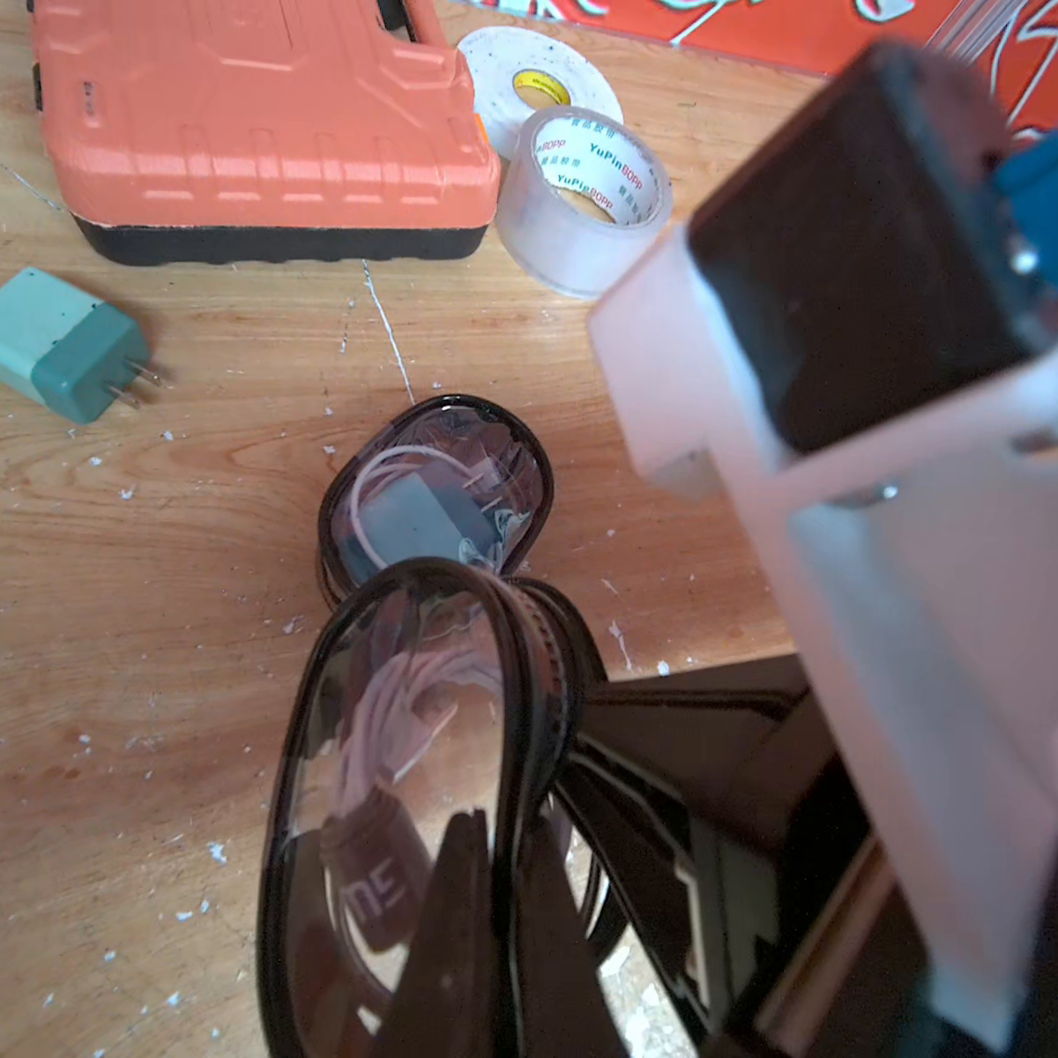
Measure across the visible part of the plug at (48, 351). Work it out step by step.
True size ≈ 4.3 cm
Edges: (23, 395), (83, 291)
Size in pixels = sqrt((83 - 23)^2 + (395 - 291)^2) = 120 px
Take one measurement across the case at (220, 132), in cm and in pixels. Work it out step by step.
True size ≈ 18.3 cm
Edges: (41, 132), (483, 132)
Size in pixels = 483 - 41 = 442 px
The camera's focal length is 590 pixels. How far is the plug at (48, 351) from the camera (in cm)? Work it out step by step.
Distance from the camera = focal length * true size / size in pixels = 590 * 4.3 / 120 = 21.1 cm
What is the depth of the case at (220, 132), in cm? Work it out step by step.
Distance from the camera = focal length * true size / size in pixels = 590 * 18.3 / 442 = 24.4 cm
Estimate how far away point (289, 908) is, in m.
0.13
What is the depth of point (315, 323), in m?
0.29
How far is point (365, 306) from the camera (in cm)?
30.3
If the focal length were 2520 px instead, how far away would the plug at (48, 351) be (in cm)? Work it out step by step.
Distance from the camera = focal length * true size / size in pixels = 2520 * 4.3 / 120 = 90.3 cm
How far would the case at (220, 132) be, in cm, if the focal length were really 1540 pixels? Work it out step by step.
Distance from the camera = focal length * true size / size in pixels = 1540 * 18.3 / 442 = 63.8 cm
